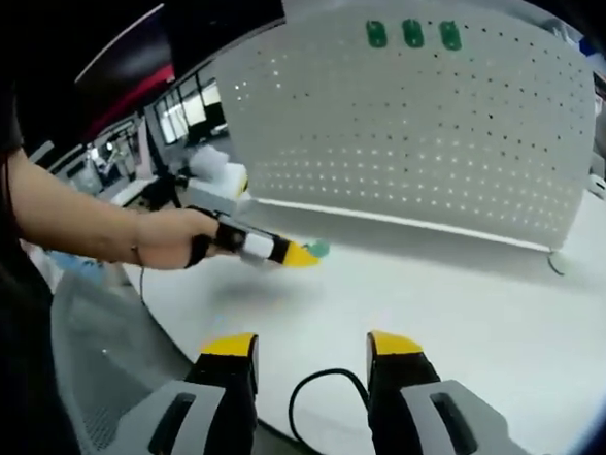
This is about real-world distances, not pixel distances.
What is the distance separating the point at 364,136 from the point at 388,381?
325 mm

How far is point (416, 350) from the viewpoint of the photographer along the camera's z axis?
0.245ft

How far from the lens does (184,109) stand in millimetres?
4309

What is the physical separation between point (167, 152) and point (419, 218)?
215.74 inches

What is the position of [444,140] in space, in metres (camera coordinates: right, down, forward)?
(0.198, -0.124, 0.244)

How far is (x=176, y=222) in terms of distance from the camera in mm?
206

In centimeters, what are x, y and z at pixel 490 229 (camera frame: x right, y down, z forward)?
(31.3, 0.1, 26.7)

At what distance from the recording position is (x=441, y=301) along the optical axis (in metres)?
0.221

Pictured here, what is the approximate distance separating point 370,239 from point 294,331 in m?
0.191

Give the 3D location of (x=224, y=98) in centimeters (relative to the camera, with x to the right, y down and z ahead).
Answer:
(-17.4, -28.1, 39.4)

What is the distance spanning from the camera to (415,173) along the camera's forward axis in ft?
0.982

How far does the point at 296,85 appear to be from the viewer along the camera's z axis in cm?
30.8

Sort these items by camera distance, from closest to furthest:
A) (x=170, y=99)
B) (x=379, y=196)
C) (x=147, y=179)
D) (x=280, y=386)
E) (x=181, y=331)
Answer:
1. (x=280, y=386)
2. (x=181, y=331)
3. (x=379, y=196)
4. (x=147, y=179)
5. (x=170, y=99)

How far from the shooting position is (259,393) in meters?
0.178

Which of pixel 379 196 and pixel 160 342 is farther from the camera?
pixel 379 196

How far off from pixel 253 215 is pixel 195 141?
2637mm

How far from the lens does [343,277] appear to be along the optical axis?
0.966 feet

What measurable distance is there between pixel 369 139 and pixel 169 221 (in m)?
0.296

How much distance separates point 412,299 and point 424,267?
60 mm

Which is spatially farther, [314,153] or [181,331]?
[314,153]

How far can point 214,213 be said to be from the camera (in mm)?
240

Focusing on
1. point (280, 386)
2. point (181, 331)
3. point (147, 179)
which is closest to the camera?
point (280, 386)

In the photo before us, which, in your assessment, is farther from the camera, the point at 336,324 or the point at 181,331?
the point at 181,331
